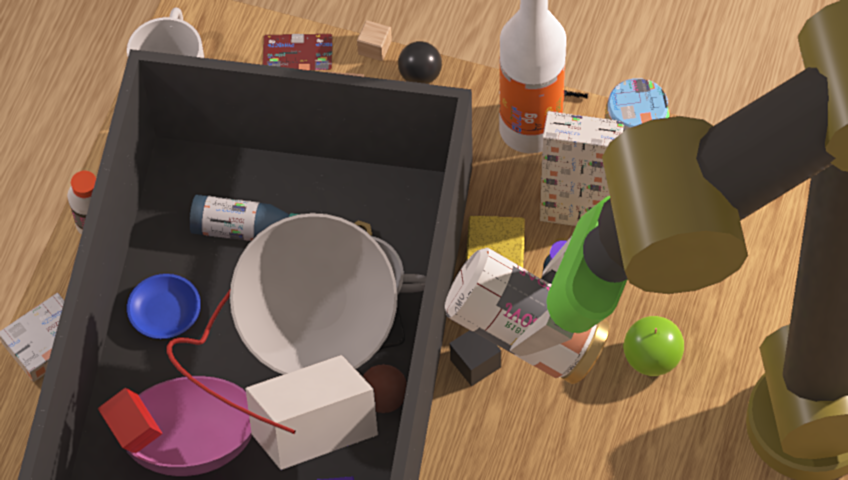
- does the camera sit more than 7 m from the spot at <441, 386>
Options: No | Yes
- No
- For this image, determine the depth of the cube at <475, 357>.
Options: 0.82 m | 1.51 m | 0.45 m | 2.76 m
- 2.76 m
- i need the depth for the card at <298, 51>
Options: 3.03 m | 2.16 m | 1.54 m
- 3.03 m
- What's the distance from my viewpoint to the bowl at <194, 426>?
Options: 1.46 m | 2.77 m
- 2.77 m
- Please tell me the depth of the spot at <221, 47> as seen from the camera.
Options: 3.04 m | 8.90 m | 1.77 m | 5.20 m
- 3.04 m
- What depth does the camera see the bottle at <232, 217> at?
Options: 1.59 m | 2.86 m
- 2.86 m
